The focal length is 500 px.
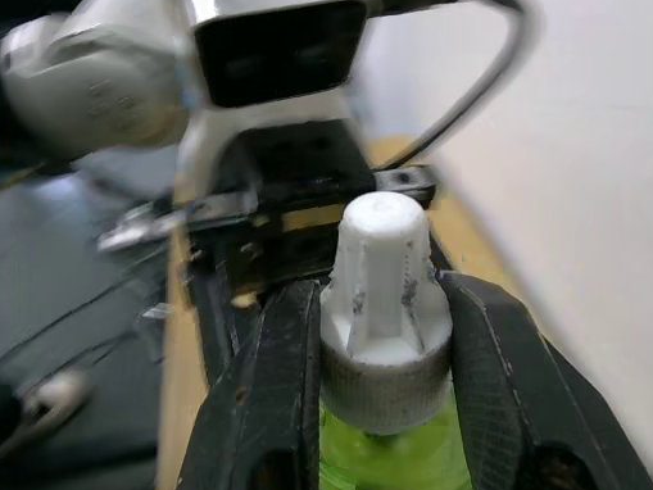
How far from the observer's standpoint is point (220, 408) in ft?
0.214

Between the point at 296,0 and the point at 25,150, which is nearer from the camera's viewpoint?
the point at 296,0

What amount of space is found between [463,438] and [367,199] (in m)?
0.042

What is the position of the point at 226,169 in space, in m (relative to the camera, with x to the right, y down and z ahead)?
(-0.029, -0.022, 0.148)

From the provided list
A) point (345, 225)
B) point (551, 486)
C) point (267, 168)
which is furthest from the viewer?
point (267, 168)

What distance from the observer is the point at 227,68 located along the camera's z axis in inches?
4.68

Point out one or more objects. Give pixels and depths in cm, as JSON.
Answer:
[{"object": "ribbed white cap", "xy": [380, 304], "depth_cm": 8.2}]

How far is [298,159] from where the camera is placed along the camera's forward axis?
141 mm

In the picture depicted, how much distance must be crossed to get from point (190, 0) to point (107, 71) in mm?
105

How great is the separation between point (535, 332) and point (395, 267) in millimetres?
23

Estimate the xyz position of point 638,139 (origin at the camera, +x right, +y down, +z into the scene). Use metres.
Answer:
(0.183, -0.062, 0.288)

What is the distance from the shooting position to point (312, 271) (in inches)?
5.87

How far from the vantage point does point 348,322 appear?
3.39 inches

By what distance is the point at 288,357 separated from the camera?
7.1cm

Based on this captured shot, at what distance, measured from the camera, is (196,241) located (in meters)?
0.136

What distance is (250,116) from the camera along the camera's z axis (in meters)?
0.146

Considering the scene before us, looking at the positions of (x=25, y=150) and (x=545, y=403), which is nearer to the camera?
(x=545, y=403)

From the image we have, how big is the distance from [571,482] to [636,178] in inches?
11.47
